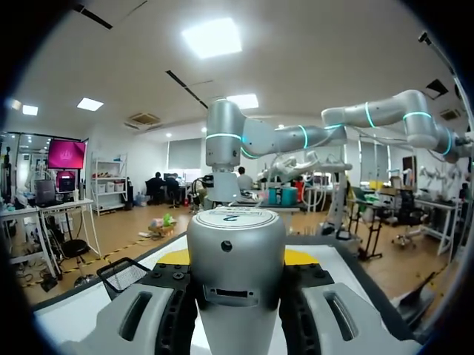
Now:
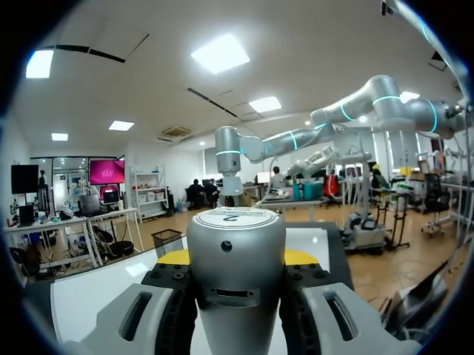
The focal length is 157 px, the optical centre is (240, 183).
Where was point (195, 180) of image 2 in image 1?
[157, 173]
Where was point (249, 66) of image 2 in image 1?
[239, 57]
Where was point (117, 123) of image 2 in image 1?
[86, 100]
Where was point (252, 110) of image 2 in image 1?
hidden
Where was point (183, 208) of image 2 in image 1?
[142, 202]
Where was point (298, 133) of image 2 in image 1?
[309, 129]
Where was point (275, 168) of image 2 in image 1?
[241, 169]
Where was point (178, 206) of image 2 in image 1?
[137, 200]
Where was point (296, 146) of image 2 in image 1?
[306, 144]
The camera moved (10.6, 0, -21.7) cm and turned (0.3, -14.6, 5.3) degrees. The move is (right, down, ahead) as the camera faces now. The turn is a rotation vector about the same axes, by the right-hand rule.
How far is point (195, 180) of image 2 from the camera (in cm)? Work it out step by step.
Match in image 1: (157, 173)
Lens distortion: too large to triangulate
Depth by eye ≈ 584.9 cm
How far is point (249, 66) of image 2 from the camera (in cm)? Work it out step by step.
Match in image 1: (239, 57)
Lens distortion: too large to triangulate
Depth by eye ≈ 183.4 cm
